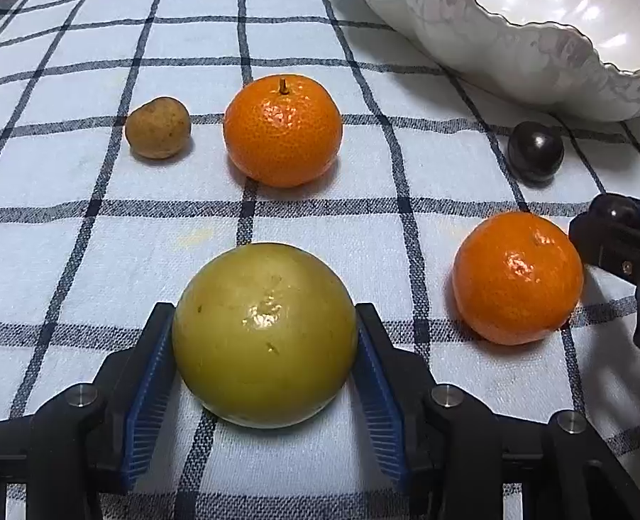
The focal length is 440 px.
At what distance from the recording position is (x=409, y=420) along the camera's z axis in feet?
0.246

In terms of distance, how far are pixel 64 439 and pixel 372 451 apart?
0.084m

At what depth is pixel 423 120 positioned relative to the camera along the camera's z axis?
204mm

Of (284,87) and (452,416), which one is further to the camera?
(284,87)

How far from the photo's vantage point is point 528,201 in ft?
0.600

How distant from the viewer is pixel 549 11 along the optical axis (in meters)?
0.300

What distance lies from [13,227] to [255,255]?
111 mm

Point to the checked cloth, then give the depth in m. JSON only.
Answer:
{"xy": [20, 216], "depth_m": 0.142}

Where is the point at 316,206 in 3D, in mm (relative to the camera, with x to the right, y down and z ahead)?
(-1, -21, 167)

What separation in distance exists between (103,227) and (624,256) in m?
0.189

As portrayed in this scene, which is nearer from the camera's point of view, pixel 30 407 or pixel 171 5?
pixel 30 407

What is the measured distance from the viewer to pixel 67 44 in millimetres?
210

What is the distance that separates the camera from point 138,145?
0.522 ft

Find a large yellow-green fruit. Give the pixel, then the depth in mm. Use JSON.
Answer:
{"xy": [264, 333], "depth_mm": 90}

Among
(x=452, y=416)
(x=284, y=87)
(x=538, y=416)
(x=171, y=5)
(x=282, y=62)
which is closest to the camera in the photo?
(x=452, y=416)

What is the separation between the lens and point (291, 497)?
107 millimetres

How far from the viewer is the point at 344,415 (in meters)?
0.123

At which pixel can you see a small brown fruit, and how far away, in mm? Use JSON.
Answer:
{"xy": [158, 128], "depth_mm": 156}

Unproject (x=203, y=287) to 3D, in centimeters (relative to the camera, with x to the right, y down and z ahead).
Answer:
(-2.6, 0.7, 9.6)

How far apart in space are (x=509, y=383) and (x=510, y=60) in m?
0.141
